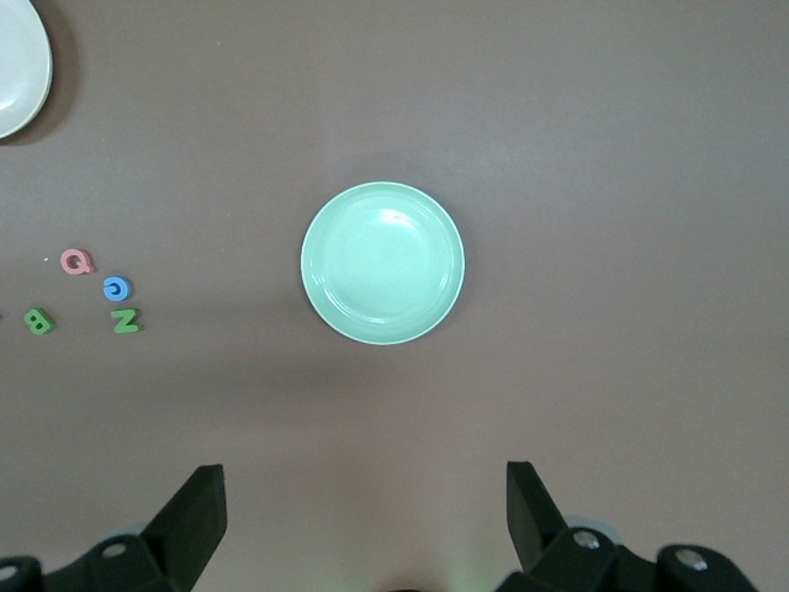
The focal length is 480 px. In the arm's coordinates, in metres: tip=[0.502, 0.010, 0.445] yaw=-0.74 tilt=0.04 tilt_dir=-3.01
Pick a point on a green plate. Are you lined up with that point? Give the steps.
Green plate: at (384, 262)
Spot straight below the gripper: (395, 293)
Error right in the image ~ -0.013 m
Error up in the image ~ 0.040 m
Image right, in the arm's axes = (cos(yaw), sin(yaw)) = (cos(-0.74), sin(-0.74)) = (0.738, -0.674)
Image up, in the arm's axes = (-sin(yaw), cos(yaw)) = (0.674, 0.738)
Move = error right * image right + error up * image up = -0.013 * (0.738, -0.674) + 0.040 * (0.674, 0.738) = (0.017, 0.038) m
Goal = tip + move = (0.502, 0.010) + (0.017, 0.038) = (0.519, 0.048) m
Length of the move = sqrt(0.017**2 + 0.038**2) = 0.042 m
Lined up (within 0.02 m)? 0.042 >= 0.02, so no
